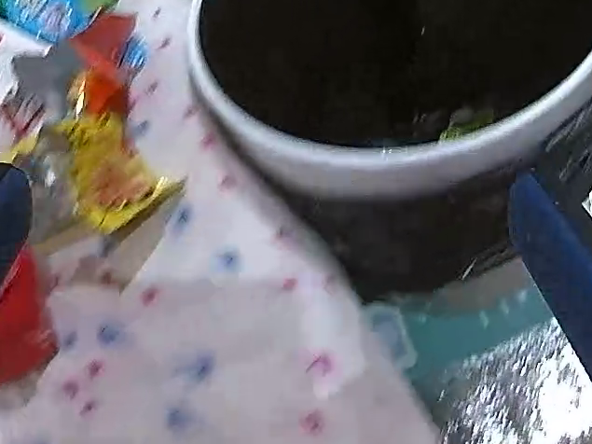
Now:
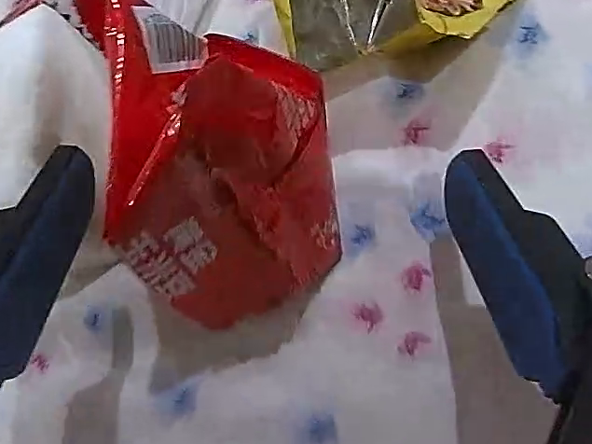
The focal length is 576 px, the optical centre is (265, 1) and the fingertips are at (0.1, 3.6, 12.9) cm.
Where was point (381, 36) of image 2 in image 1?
[80, 217]
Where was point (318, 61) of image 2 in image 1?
[45, 227]
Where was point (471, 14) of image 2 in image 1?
[133, 205]
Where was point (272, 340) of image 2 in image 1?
[20, 398]
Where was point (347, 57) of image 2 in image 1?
[64, 226]
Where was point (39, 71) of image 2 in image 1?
out of view
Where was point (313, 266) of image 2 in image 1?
[35, 357]
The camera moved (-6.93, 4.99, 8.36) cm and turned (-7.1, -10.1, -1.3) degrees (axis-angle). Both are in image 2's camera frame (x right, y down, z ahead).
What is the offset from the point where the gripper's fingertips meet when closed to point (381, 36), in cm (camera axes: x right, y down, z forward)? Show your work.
In image 1: (80, 217)
Lens distortion: too large to triangulate
Estimated depth: about 13.7 cm
Right of the camera = (x - centre x) * depth / focal length = (381 - 265) * 13.7 / 576 = 2.8 cm
Down from the camera = (y - centre y) * depth / focal length = (36 - 1) * 13.7 / 576 = 0.8 cm
Offset = (right, down, depth) - fingertips = (2.8, 0.8, 13.7) - (0.1, 3.6, 12.9) = (2.7, -2.8, 0.8) cm
Between the fingers? no
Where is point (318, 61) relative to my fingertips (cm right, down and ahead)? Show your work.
In image 1: (45, 227)
Lens distortion: too large to triangulate
Estimated depth: about 14.0 cm
Right of the camera = (x - centre x) * depth / focal length = (318 - 265) * 14.0 / 576 = 1.3 cm
Down from the camera = (y - centre y) * depth / focal length = (61 - 1) * 14.0 / 576 = 1.5 cm
Offset = (right, down, depth) - fingertips = (1.3, 1.5, 14.0) - (0.1, 3.6, 12.9) = (1.2, -2.1, 1.1) cm
Between the fingers? no
